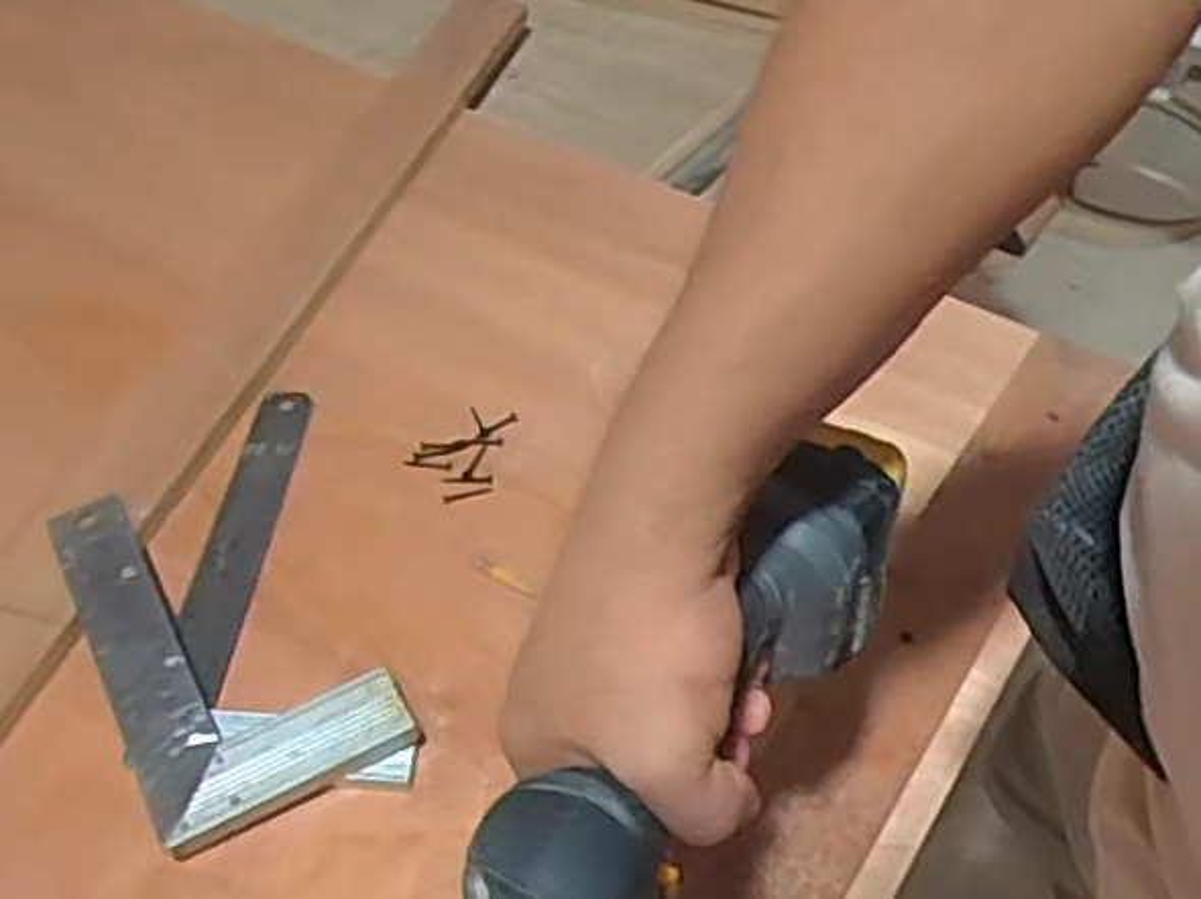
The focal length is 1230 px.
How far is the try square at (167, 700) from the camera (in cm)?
72.0
